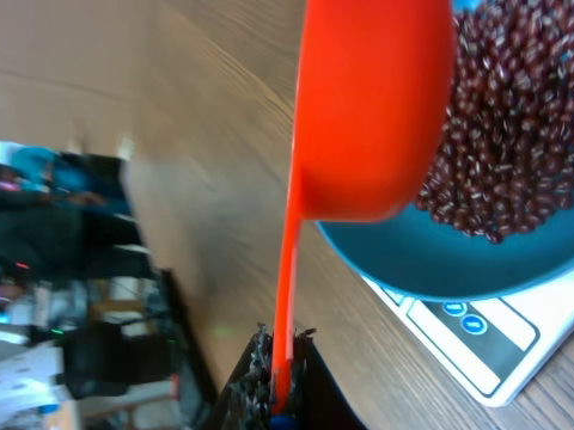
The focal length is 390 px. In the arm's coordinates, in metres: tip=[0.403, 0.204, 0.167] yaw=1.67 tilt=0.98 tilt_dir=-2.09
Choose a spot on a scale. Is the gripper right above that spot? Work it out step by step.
Scale: at (492, 338)
Going straight down, the gripper lands at: (530, 299)
Offset right in the image ≈ -0.020 m
Offset up in the image ≈ -0.024 m
Image right, in the arm's axes = (cos(yaw), sin(yaw)) = (cos(1.67), sin(1.67)) = (-0.099, 0.995)
Image up, in the arm's axes = (-sin(yaw), cos(yaw)) = (-0.995, -0.099)
Move = offset right · image right + offset up · image up = -0.020 · (-0.099, 0.995) + (-0.024) · (-0.995, -0.099) = (0.026, -0.018) m
Goal = tip + move = (0.403, 0.204) + (0.026, -0.018) = (0.429, 0.186) m
Length of the move = √(0.026² + (-0.018)²) = 0.032 m
Lined up (within 0.02 m)? 0.032 ≥ 0.02, so no
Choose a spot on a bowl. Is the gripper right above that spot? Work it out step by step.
Bowl: at (435, 264)
Going straight down, the gripper lands at: (530, 299)
Offset right in the image ≈ -0.022 m
Offset up in the image ≈ 0.017 m
Image right, in the arm's axes = (cos(yaw), sin(yaw)) = (cos(1.67), sin(1.67)) = (-0.099, 0.995)
Image up, in the arm's axes = (-sin(yaw), cos(yaw)) = (-0.995, -0.099)
Move = offset right · image right + offset up · image up = -0.022 · (-0.099, 0.995) + 0.017 · (-0.995, -0.099) = (-0.015, -0.024) m
Goal = tip + move = (0.403, 0.204) + (-0.015, -0.024) = (0.388, 0.180) m
Length of the move = √((-0.015)² + (-0.024)²) = 0.028 m
Lined up (within 0.02 m)? 0.028 ≥ 0.02, so no
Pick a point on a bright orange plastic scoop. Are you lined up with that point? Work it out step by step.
Bright orange plastic scoop: at (378, 43)
Going straight down, the gripper lands at: (530, 299)
Offset right in the image ≈ 0.021 m (measured parallel to the ground, though from here the point appears left of the landing spot)
Offset up in the image ≈ 0.073 m
Image right, in the arm's axes = (cos(yaw), sin(yaw)) = (cos(1.67), sin(1.67)) = (-0.099, 0.995)
Image up, in the arm's axes = (-sin(yaw), cos(yaw)) = (-0.995, -0.099)
Move = offset right · image right + offset up · image up = 0.021 · (-0.099, 0.995) + 0.073 · (-0.995, -0.099) = (-0.075, 0.014) m
Goal = tip + move = (0.403, 0.204) + (-0.075, 0.014) = (0.328, 0.218) m
Length of the move = √((-0.075)² + 0.014²) = 0.076 m
Lined up (within 0.02 m)? 0.076 ≥ 0.02, so no
